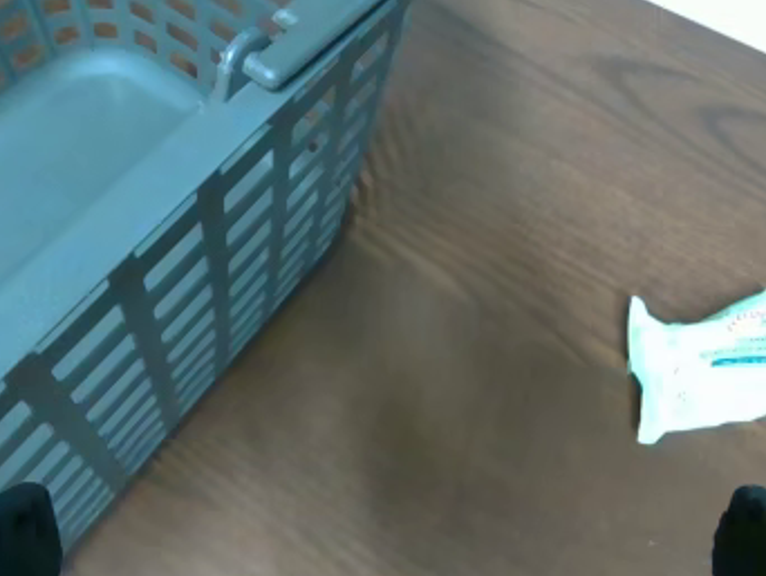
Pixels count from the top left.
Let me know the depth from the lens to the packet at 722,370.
431 mm.
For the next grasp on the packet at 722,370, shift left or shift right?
Right.
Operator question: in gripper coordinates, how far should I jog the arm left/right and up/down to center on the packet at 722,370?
202 mm to the right, then 171 mm down.
